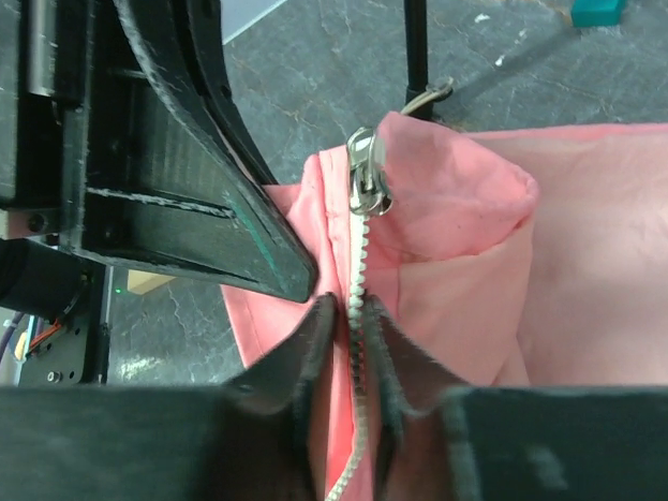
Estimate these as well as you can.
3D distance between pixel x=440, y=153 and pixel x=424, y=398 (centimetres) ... 14.1
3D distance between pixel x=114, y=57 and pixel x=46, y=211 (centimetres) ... 5.4
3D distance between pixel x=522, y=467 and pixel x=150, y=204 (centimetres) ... 15.4
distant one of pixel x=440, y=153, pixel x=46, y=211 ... pixel x=440, y=153
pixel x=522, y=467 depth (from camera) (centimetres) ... 2.9
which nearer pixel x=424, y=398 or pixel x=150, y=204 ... pixel x=424, y=398
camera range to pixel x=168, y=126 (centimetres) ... 15.3
